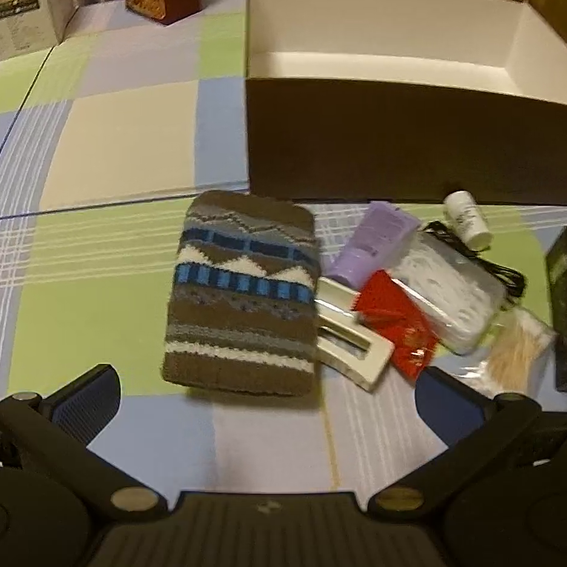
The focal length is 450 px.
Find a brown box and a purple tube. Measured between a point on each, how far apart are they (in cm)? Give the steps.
Brown box: at (389, 85), depth ~ 27.6 cm
Purple tube: at (386, 227), depth ~ 34.0 cm
Offset across the image ~ 9.1 cm
Depth offset = 34.0 - 27.6 = 6.4 cm
Total distance = sqrt(offset across the image**2 + depth offset**2) = sqrt(9.1**2 + 6.4**2) = 11.1 cm
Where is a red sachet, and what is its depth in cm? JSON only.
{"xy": [382, 303], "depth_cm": 27.3}
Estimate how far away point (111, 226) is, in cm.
35.9
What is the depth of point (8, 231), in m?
0.356
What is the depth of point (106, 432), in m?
0.261
